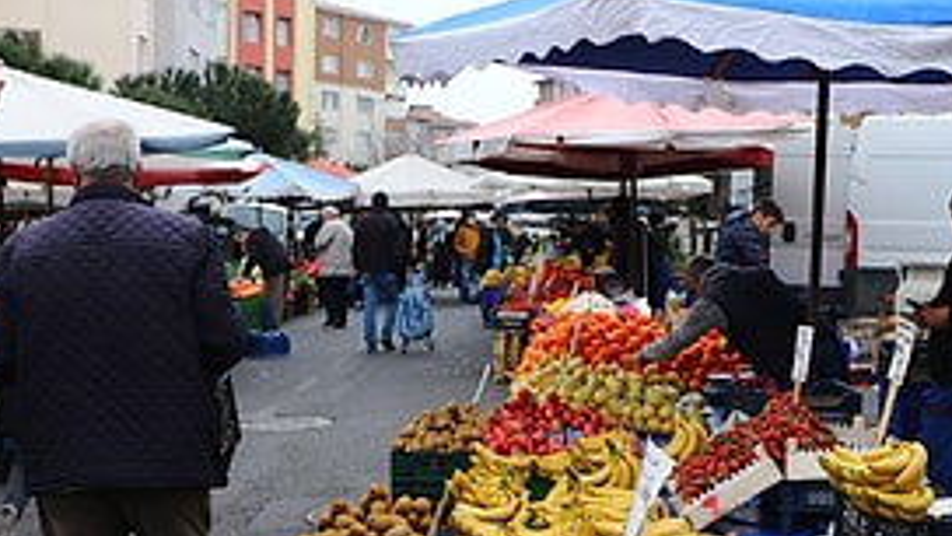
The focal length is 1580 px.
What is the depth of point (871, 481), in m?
5.367
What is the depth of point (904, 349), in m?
5.959
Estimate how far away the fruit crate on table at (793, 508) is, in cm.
643.8
